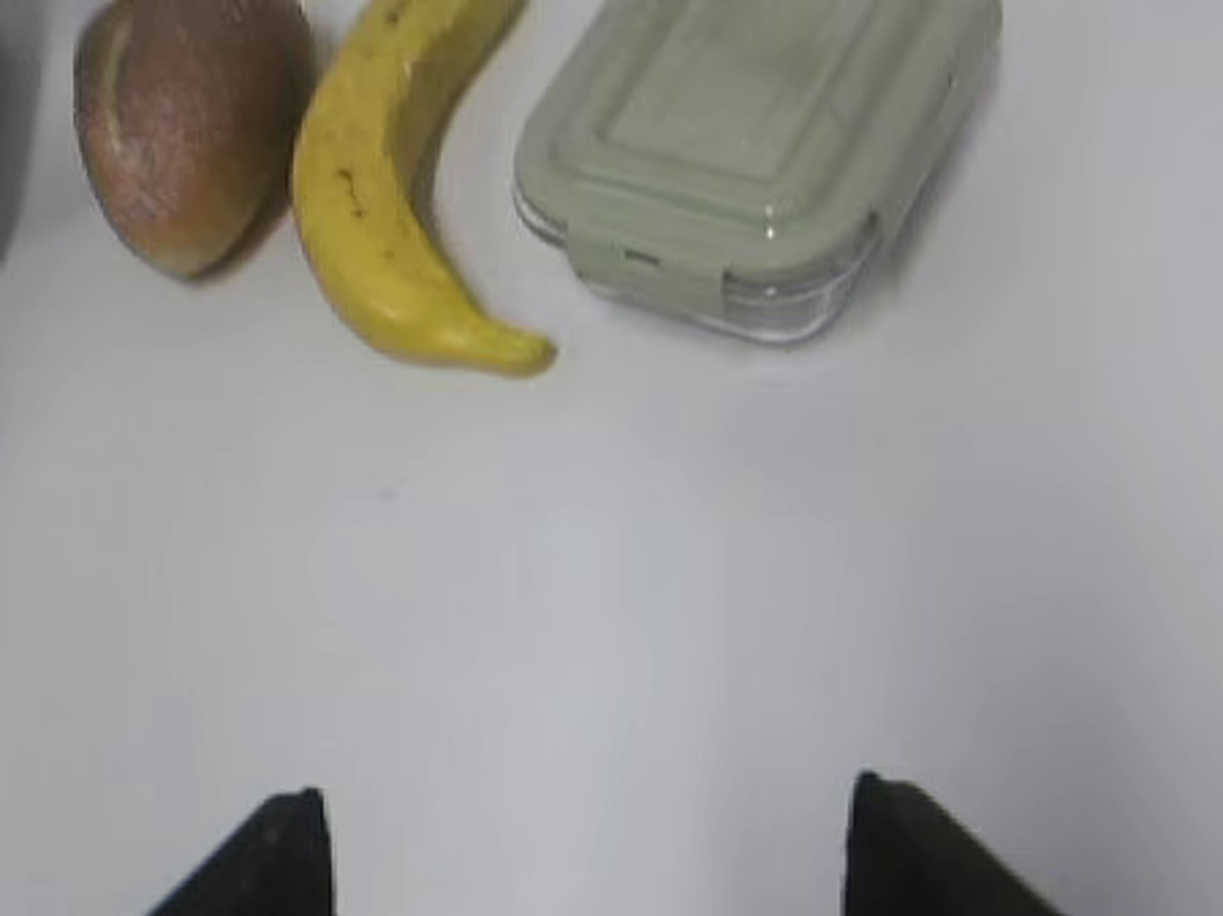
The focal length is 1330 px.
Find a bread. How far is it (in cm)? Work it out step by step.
Position in the image: (194, 88)
Edge pixels: (80, 138), (292, 138)
Apparent size = 292 − 80 = 212 px
Physical size ≈ 6.4 cm
Distance = focal length × physical size / apparent size = 1330 × 6.4 / 212 = 40.2 cm
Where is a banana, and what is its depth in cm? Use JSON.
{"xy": [411, 55], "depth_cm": 42.8}
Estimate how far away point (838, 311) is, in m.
0.376
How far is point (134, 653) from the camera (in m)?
0.392
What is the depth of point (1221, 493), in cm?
35.4
